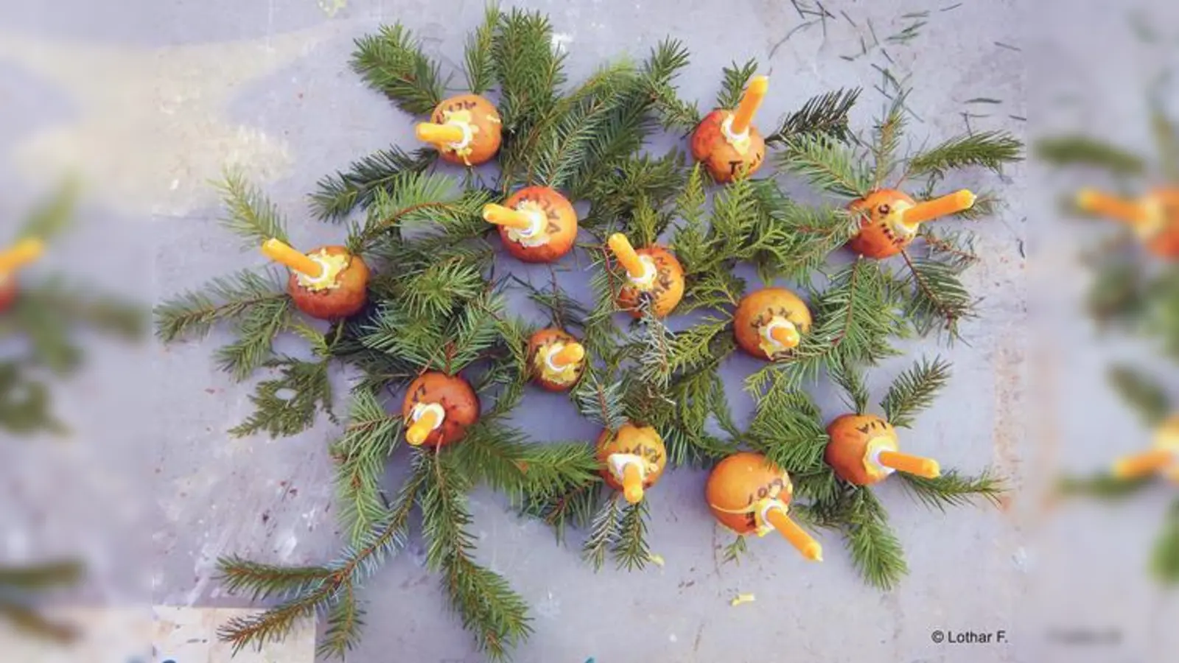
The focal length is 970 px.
the fir branch at (463,571) span	190 mm
the fir branch at (463,571) camera range	870 mm
the evergreen sprig at (367,180) observed depth	925 mm
